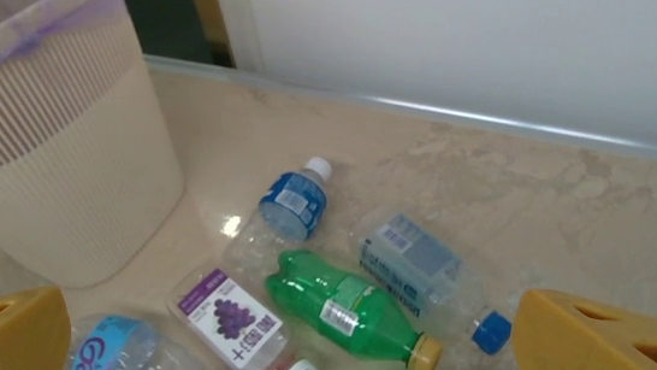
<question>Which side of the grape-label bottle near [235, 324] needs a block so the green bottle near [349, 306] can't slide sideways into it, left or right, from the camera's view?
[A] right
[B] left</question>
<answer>[A] right</answer>
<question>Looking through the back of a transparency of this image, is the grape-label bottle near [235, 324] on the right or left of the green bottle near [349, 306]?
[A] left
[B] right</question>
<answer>[B] right</answer>
